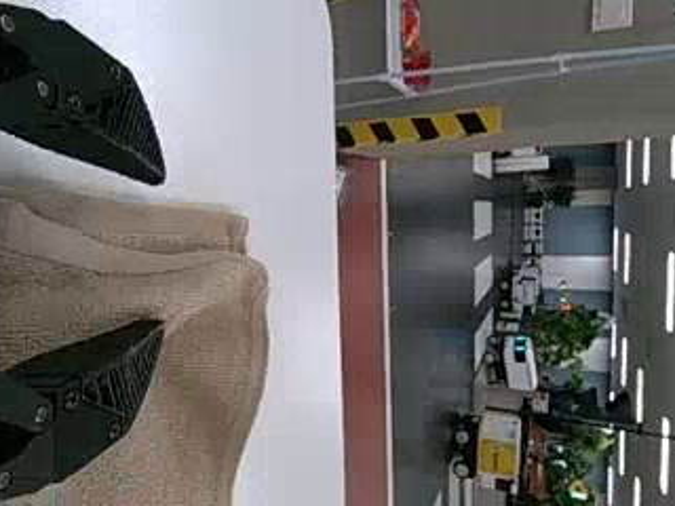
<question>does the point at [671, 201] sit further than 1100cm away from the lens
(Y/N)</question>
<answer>N</answer>
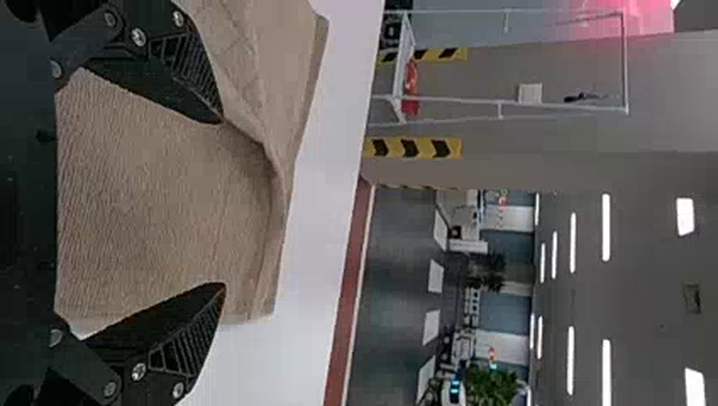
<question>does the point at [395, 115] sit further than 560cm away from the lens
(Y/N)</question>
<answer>N</answer>
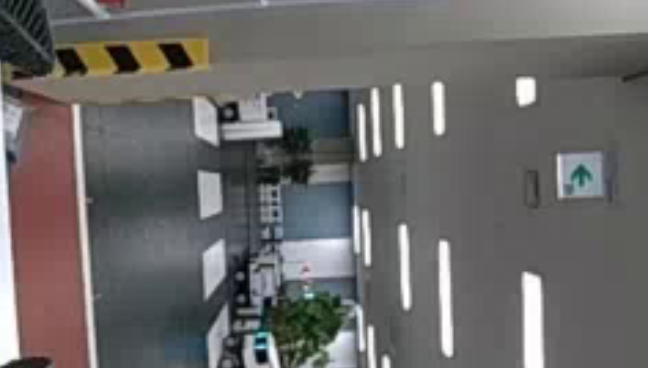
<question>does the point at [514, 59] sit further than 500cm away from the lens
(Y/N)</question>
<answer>N</answer>
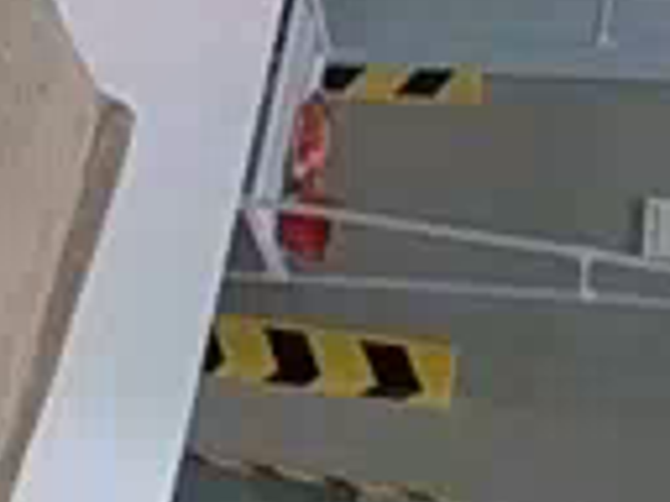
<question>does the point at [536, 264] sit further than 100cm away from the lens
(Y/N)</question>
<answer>Y</answer>
